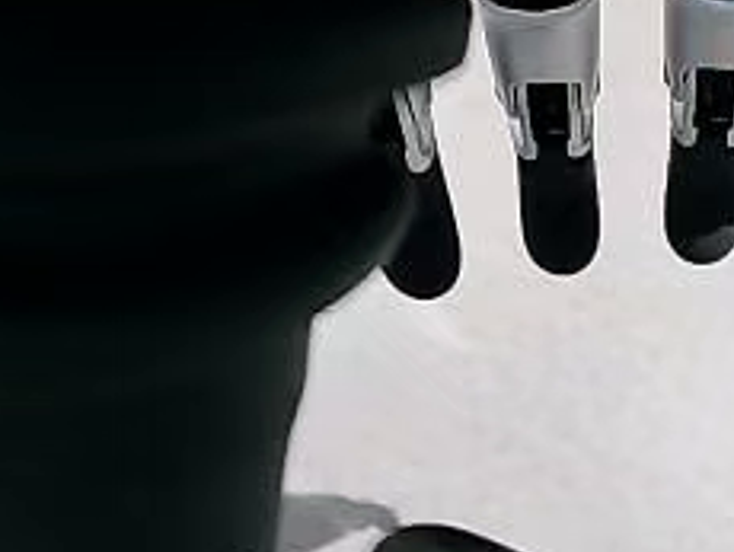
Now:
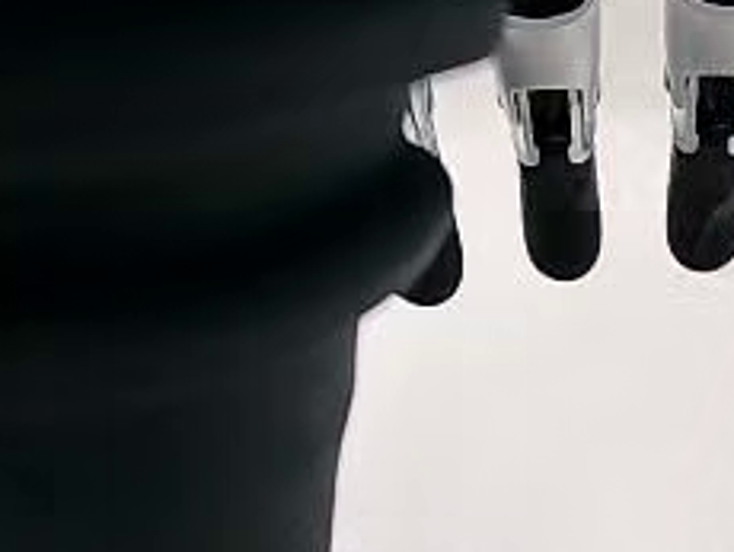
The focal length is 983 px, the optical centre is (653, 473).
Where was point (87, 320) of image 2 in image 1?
on the gripper
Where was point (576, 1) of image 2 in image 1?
on the gripper
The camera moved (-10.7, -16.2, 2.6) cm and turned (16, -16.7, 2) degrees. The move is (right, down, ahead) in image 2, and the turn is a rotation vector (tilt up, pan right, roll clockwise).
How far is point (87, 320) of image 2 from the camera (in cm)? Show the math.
Match in image 1: it moves with the camera, so can't triangulate
Estimated depth ≈ 5.0 cm
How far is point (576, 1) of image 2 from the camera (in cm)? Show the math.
Match in image 1: it moves with the camera, so can't triangulate
Estimated depth ≈ 12.4 cm
